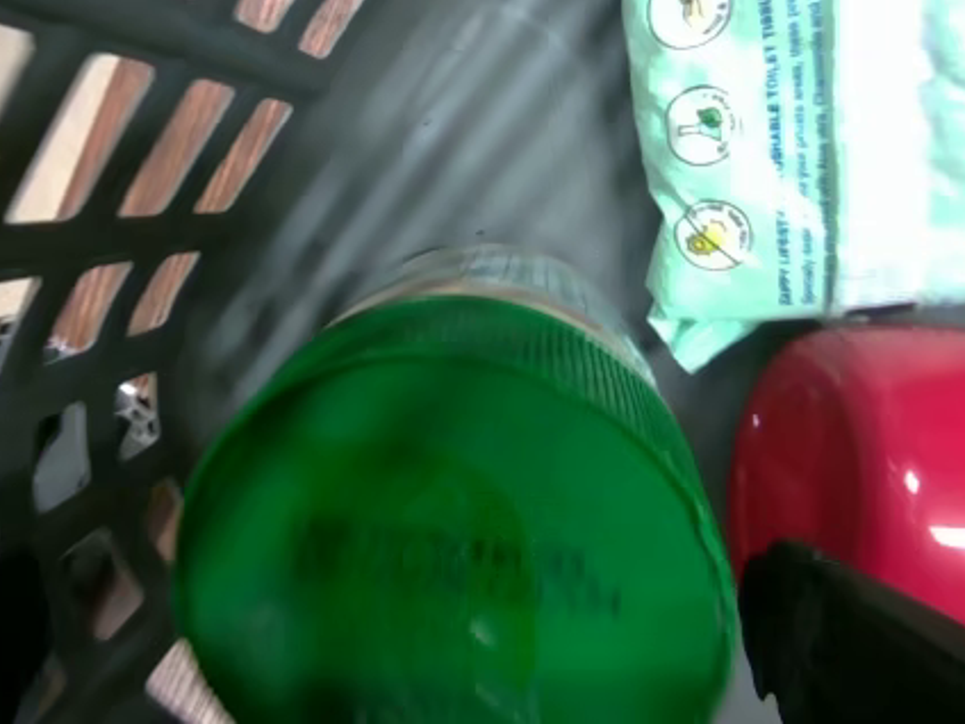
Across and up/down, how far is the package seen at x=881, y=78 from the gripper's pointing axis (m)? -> Shift 0.066 meters right and 0.057 meters up.
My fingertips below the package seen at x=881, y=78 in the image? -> Yes.
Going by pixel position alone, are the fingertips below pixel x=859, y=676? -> No.
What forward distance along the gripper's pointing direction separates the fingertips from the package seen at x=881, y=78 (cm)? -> About 3.4 centimeters, forward only.
